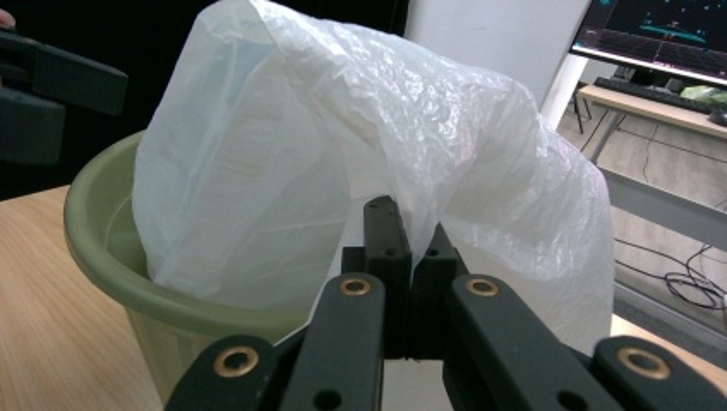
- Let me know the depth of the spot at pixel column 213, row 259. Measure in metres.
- 0.142 metres
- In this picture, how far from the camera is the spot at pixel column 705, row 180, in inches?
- 116.1 inches
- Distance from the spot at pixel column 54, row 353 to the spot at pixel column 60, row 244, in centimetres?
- 15.4 centimetres
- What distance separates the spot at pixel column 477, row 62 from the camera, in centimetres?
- 167.3 centimetres
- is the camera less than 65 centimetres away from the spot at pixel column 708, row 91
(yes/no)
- no
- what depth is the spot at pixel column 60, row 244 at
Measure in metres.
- 0.413 metres
